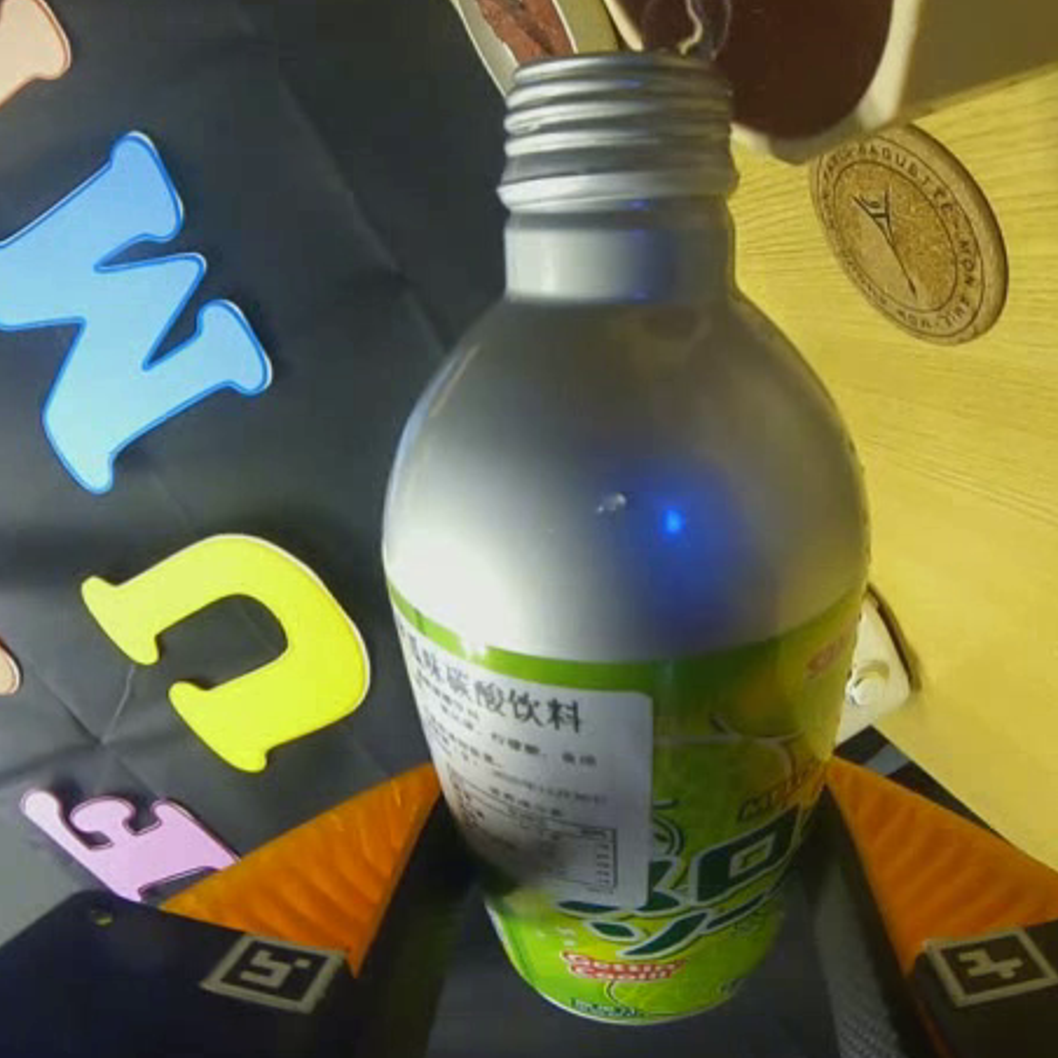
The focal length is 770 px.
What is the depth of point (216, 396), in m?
0.681
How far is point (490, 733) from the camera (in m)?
0.089
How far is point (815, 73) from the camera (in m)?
0.098
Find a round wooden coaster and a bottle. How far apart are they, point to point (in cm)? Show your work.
Round wooden coaster: pixel (902, 209), depth ≈ 24.2 cm
Bottle: pixel (621, 485), depth ≈ 7.7 cm
Offset across the image ≈ 13.9 cm
Depth offset = 24.2 - 7.7 = 16.5 cm
Distance = sqrt(offset across the image^2 + depth offset^2) = sqrt(13.9^2 + 16.5^2) = 21.6 cm
